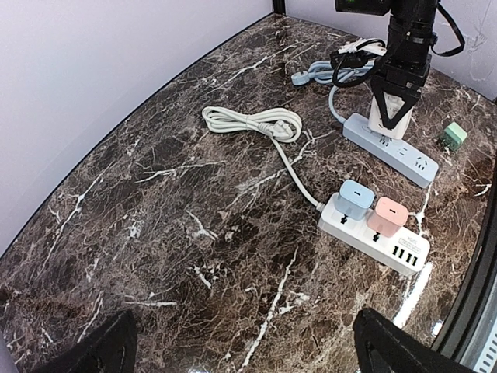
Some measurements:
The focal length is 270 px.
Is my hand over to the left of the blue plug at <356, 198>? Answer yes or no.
Yes
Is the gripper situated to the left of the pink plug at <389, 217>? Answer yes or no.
Yes
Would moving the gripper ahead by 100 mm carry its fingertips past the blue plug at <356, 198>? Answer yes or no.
No
